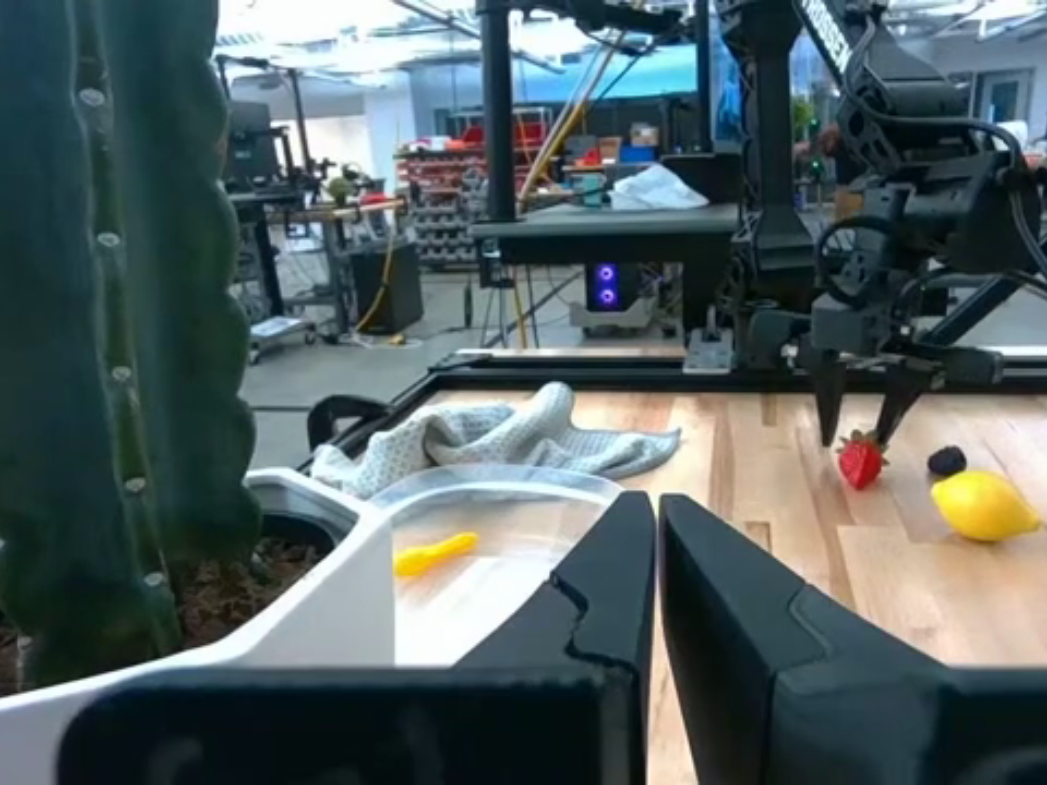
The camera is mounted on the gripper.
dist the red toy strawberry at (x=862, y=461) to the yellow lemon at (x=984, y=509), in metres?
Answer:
0.107 meters.
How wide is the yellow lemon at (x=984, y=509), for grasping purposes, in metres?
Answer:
0.049 meters.
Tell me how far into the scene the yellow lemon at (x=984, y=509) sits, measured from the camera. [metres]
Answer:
0.468 meters.
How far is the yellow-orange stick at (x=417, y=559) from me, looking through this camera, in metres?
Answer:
0.480 meters.
